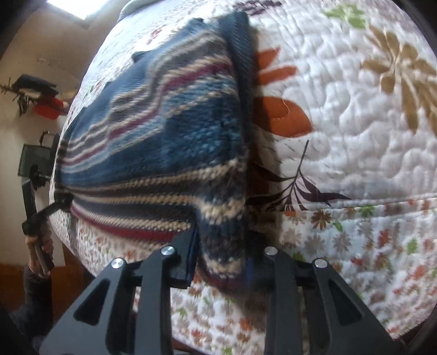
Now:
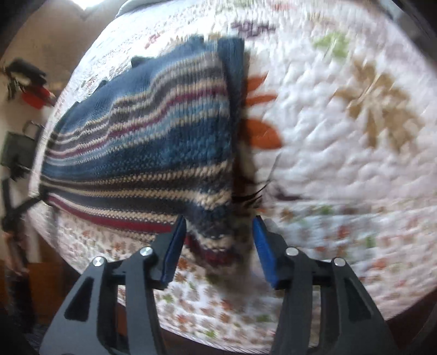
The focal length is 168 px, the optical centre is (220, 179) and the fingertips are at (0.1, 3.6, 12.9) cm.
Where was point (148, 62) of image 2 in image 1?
[147, 55]
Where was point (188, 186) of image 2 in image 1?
[194, 191]
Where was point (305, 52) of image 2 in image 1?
[320, 21]
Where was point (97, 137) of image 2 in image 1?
[100, 140]
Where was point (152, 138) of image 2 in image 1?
[150, 135]
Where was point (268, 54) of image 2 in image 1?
[278, 27]
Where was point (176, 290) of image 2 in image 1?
[189, 304]
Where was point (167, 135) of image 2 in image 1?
[163, 130]
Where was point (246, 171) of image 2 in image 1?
[267, 163]
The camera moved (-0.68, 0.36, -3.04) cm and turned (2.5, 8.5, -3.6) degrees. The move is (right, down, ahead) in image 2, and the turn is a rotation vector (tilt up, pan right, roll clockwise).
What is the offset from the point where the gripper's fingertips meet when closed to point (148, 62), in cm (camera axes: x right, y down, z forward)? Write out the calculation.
Match in image 1: (147, 55)
Lens distortion: large, but it mostly cancels out here
Without the rotation = (147, 55) rotated by (-2.5, -8.5, 3.6) degrees = (127, 52)
Disparity in x = 127 - 148 = -21 px
Pixels from centre = 127 - 220 = -93 px
Depth = (focal length * move right - pixels from centre * move ahead) / disparity = (168 * (-0.68) - (-93) * (-3.04)) / (-21) = (-114.24 - 282.72) / (-21) = -396.96 / (-21) = 18.9 cm
Right of the camera ≈ -10.6 cm
Down from the camera ≈ -17.4 cm
From the fingertips = (right, down, depth) - fingertips = (-10.6, -17.4, 18.9) - (0.1, 3.6, 12.9) = (-10.7, -21.0, 6.0) cm
Would the fingertips close on that exact spot? no
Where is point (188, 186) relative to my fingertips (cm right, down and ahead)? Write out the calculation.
Match in image 1: (194, 191)
Lens distortion: small
Without the rotation = (194, 191) rotated by (-2.5, -8.5, 3.6) degrees = (167, 196)
Disparity in x = 167 - 188 = -21 px
Pixels from centre = 167 - 220 = -53 px
Depth = (focal length * move right - pixels from centre * move ahead) / disparity = (168 * (-0.68) - (-53) * (-3.04)) / (-21) = (-114.24 - 161.12) / (-21) = -275.36 / (-21) = 13.1 cm
Right of the camera = (x - centre x) * depth / focal length = (188 - 220) * 13.1 / 168 = -2.5 cm
Down from the camera = (y - centre y) * depth / focal length = (186 - 179) * 13.1 / 168 = 0.5 cm
From the fingertips = (right, down, depth) - fingertips = (-2.5, 0.5, 13.1) - (0.1, 3.6, 12.9) = (-2.6, -3.1, 0.2) cm
Would the fingertips close on that exact spot? no
